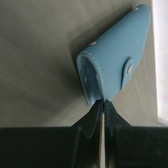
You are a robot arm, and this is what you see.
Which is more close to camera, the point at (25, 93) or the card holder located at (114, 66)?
the point at (25, 93)

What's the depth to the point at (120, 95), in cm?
22.3 cm

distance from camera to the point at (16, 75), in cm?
9.3 cm

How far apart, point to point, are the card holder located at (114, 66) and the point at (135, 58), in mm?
45 mm

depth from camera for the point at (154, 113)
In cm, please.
54.7 cm

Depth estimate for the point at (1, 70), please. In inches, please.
3.4 in

